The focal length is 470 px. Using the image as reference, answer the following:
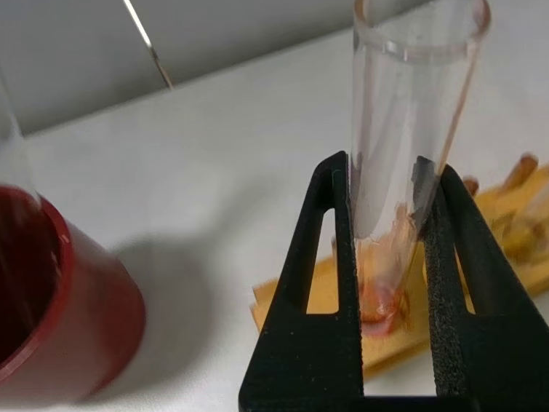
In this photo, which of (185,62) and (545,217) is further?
(185,62)

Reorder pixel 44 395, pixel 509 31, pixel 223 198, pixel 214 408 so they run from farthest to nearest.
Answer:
1. pixel 509 31
2. pixel 223 198
3. pixel 214 408
4. pixel 44 395

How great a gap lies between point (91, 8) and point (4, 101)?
0.08m

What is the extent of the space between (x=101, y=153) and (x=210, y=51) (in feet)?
0.32

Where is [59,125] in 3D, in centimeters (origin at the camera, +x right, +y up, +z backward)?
(-14.0, 5.4, -33.1)

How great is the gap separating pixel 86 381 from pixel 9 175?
0.15 meters

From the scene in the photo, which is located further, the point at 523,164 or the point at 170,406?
the point at 170,406

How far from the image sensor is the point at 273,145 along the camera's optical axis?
298 millimetres

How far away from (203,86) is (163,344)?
0.550 feet

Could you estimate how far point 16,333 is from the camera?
24.0 centimetres

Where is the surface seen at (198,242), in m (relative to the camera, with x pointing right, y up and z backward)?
(-0.042, -0.020, -0.278)

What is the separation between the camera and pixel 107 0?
0.881ft

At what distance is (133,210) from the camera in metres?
0.29

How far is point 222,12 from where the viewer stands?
0.971 feet

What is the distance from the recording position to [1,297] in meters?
0.23

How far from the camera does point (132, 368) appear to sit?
0.25 metres

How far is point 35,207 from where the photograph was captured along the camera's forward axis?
0.652ft
